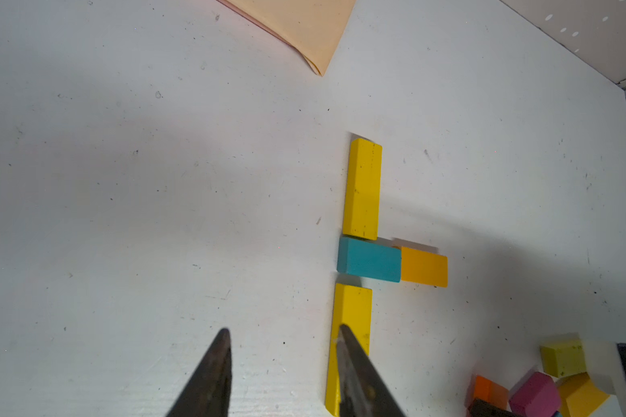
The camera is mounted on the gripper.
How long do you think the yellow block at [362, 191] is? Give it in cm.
9.0 centimetres
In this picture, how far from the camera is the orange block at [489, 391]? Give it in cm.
27.9 centimetres
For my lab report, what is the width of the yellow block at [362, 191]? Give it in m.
0.033 metres
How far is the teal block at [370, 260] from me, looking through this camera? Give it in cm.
24.4 centimetres
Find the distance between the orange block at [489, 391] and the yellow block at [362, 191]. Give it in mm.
239 millimetres
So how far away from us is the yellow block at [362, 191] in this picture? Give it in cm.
25.7 centimetres
